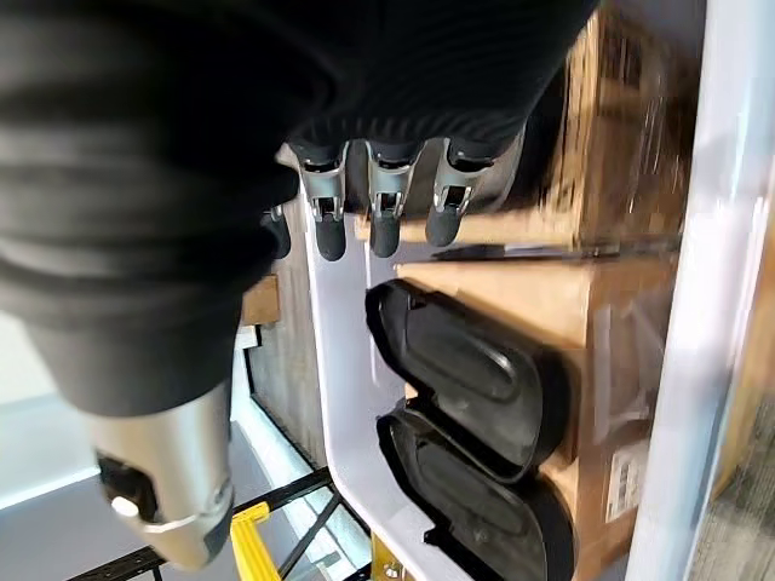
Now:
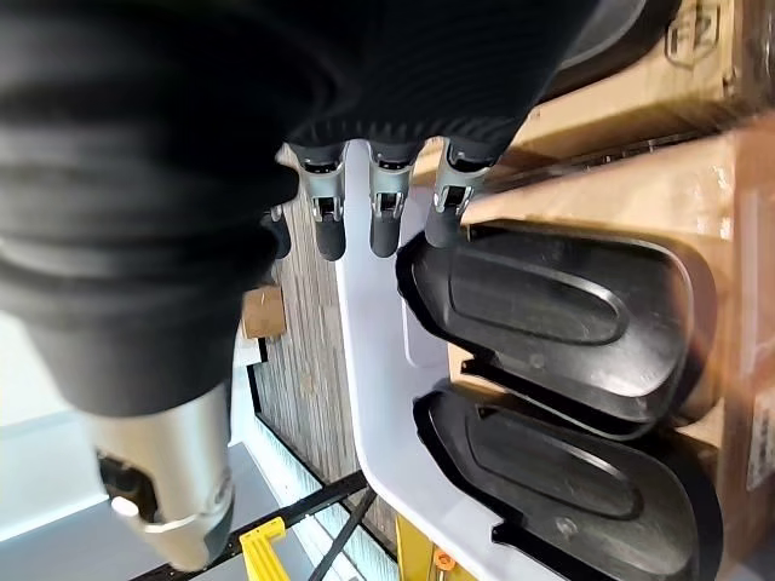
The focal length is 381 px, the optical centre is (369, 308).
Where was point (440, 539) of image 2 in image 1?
[384, 537]
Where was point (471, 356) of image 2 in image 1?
[416, 394]
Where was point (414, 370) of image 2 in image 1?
[379, 390]
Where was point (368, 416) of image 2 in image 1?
[336, 429]
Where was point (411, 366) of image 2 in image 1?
[376, 386]
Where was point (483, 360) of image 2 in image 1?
[425, 397]
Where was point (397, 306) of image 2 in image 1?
[367, 334]
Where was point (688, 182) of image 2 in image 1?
[560, 293]
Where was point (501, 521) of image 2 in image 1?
[433, 526]
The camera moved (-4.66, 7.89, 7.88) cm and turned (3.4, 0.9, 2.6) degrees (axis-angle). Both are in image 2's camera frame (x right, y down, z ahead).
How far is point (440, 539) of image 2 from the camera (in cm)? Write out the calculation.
Same point in image 1: (384, 537)
Lens distortion: small
With the camera's turn undone = (384, 537) rotated by (-3.4, -0.9, -2.6) degrees = (390, 568)
Disparity in x = 390 - 440 = -50 px
Pixels from centre = 390 - 369 = 21 px
Depth = (focal length * move right - pixels from centre * move ahead) / disparity = (381 * (-4.66) - 21 * 7.88) / (-50) = (-1775.46 - 165.48) / (-50) = -1940.94 / (-50) = 38.8 cm
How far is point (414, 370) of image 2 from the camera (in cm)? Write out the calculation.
Same point in image 1: (379, 390)
Lens distortion: small
With the camera's turn undone = (379, 390) rotated by (-3.4, -0.9, -2.6) degrees = (377, 414)
Disparity in y = 414 - 370 = 44 px
Pixels from centre = 414 - 308 = 106 px
Depth = (focal length * move down - pixels from centre * move ahead) / disparity = (381 * 7.89 - 106 * 7.88) / 44 = (3006.09 - 835.28) / 44 = 2170.81 / 44 = 49.3 cm
